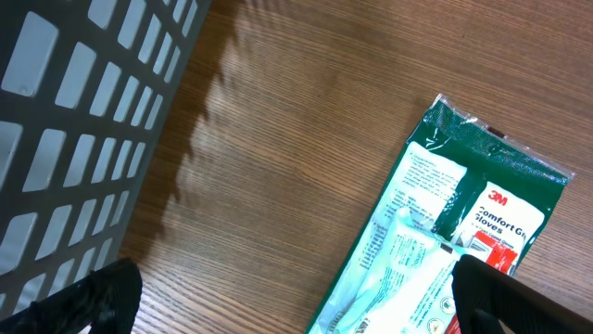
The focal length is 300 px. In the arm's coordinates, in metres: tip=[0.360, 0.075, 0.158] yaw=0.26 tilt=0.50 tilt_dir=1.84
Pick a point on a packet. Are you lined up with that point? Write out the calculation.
Packet: at (476, 186)
Where the gripper would land: (296, 214)
Error right in the image ≈ 0.151 m
Error up in the image ≈ 0.025 m
Image right, in the arm's axes = (cos(yaw), sin(yaw)) = (cos(0.26), sin(0.26)) = (0.966, 0.257)
Image up, in the arm's axes = (-sin(yaw), cos(yaw)) = (-0.257, 0.966)
Move = error right × image right + error up × image up = 0.151 × (0.966, 0.257) + 0.025 × (-0.257, 0.966) = (0.139, 0.063) m
Goal = tip + move = (0.360, 0.075) + (0.139, 0.063) = (0.499, 0.138) m
Length of the move = √(0.139² + 0.063²) = 0.153 m
Lined up (within 0.02 m)? 0.153 ≥ 0.02, so no
